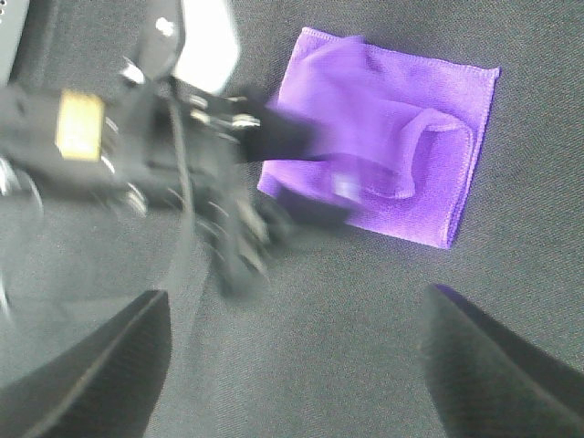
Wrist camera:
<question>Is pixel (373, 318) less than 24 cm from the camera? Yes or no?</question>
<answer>no</answer>
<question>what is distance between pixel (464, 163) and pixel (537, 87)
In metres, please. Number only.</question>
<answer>0.073</answer>
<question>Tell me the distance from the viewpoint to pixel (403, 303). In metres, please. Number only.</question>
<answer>0.361</answer>
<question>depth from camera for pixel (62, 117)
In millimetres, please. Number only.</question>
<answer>226</answer>
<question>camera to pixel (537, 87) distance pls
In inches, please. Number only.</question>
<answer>13.0</answer>
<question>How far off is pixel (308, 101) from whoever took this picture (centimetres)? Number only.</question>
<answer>37.9</answer>
